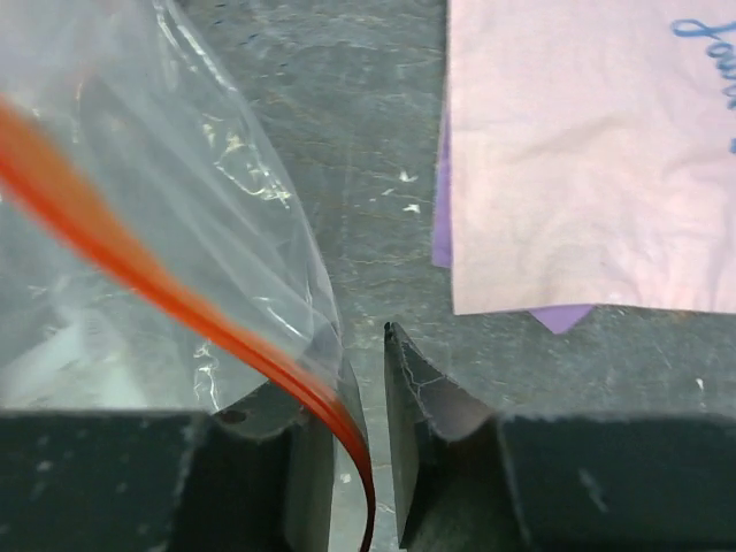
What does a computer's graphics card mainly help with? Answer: Rendering images and video
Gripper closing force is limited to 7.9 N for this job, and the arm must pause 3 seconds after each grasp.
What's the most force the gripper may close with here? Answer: The gripper may close with at most 7.9 N.
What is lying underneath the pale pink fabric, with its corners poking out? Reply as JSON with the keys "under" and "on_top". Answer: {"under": "purple item", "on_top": "pale pink fabric"}
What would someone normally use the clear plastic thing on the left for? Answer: Storing or carrying things
How far left/right must the TCP travel to sit in line with the pink cloth at <575, 150>? Answer: 16.1 centimetres right
Looking at this photo, what's the depth of the pink cloth at <575, 150>? Answer: 34.0 centimetres
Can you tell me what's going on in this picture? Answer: A dark two-fingered gripper is at the edge of a clear plastic bag with an orange strip, above a worn grey surface where a pink cloth with blue lettering lies over something purple.
